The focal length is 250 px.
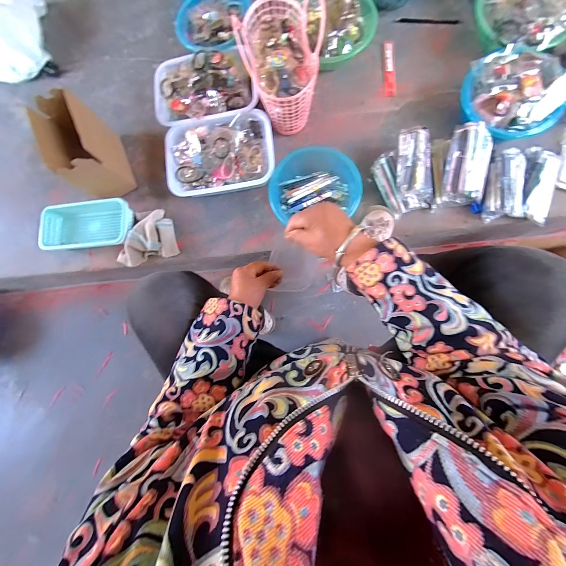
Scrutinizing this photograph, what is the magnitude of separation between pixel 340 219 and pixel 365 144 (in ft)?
1.658

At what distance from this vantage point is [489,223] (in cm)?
65.6

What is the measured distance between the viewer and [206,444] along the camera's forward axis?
221 mm

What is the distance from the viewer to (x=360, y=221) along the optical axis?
658mm

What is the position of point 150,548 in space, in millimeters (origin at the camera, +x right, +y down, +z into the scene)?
(-87, 174, 166)

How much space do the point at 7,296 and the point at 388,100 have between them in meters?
1.436

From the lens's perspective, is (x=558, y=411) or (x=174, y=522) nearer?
(x=174, y=522)

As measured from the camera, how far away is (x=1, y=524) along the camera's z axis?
98.4 cm

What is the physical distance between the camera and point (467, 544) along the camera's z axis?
0.349 ft

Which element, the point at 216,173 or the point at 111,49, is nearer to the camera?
the point at 216,173

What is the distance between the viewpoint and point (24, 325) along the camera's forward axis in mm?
992

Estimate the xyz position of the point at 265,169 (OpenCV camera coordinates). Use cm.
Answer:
(-4.5, -29.7, 66.5)

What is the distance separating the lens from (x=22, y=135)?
85.8 centimetres

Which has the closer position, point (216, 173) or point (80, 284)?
point (216, 173)

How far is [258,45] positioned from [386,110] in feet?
1.237

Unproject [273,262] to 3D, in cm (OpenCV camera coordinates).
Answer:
(-1.7, -3.5, 43.9)

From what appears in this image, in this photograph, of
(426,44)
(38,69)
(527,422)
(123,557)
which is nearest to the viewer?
(123,557)

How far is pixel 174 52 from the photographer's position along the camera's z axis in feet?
2.711

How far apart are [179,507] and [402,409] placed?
0.167 meters

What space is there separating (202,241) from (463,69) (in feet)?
2.742

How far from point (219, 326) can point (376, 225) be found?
0.443m

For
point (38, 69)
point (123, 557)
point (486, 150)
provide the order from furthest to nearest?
point (38, 69) > point (486, 150) > point (123, 557)

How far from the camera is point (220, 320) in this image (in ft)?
1.305
